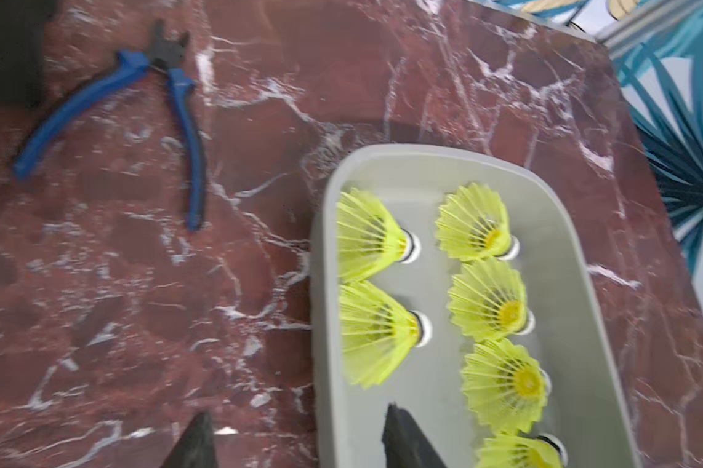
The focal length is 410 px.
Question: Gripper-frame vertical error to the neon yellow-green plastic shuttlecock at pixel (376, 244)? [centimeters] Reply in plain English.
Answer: The up/down offset of the neon yellow-green plastic shuttlecock at pixel (376, 244) from the tool axis, in gripper coordinates, is 7.2 centimetres down.

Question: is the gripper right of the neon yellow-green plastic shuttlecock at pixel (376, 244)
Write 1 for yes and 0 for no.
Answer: 0

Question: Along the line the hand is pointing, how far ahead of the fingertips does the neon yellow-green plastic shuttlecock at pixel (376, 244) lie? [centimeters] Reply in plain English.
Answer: The gripper's remaining advance to be level with the neon yellow-green plastic shuttlecock at pixel (376, 244) is 18.0 centimetres.

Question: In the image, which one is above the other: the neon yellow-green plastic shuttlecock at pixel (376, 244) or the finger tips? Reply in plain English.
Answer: In the image, the neon yellow-green plastic shuttlecock at pixel (376, 244) is above the finger tips.

